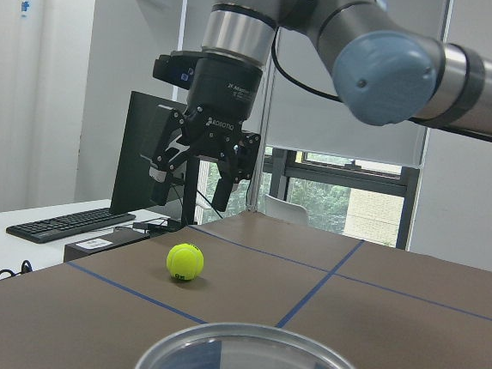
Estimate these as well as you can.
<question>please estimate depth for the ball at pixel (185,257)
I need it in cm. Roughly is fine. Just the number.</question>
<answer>72</answer>
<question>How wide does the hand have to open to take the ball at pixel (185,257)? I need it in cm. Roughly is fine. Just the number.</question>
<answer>7</answer>
